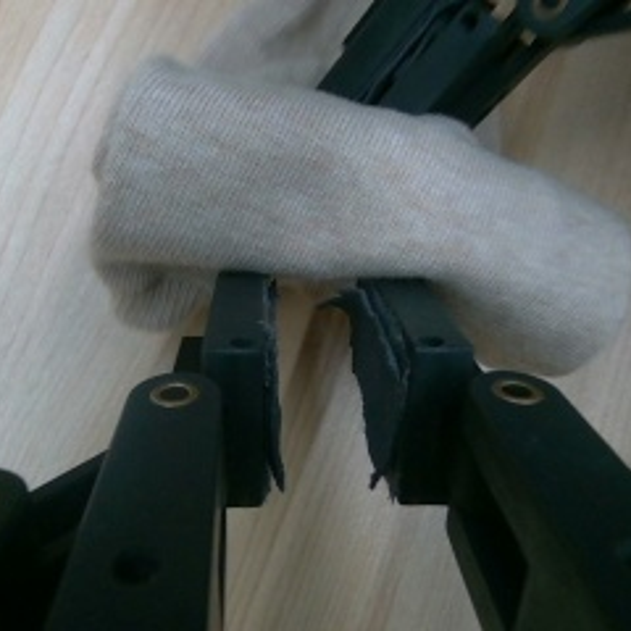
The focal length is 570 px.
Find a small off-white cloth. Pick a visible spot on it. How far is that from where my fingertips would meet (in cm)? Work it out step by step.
Where the fingertips would meet: pixel (298, 290), depth: about 10.8 cm
Small off-white cloth: pixel (272, 177), depth: about 7.2 cm
Forward = object depth - fingertip depth = 7.2 - 10.8 = -3.6 cm
Right of the fingertips: about -0.5 cm
Down from the fingertips: about -1.3 cm
Straight-line distance = sqrt(forward^2 + right^2 + down^2) = sqrt((-3.6)^2 + (-0.5)^2 + (-1.3)^2) = 3.9 cm
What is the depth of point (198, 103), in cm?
7.0
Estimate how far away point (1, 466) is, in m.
0.120
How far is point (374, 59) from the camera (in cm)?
9.4
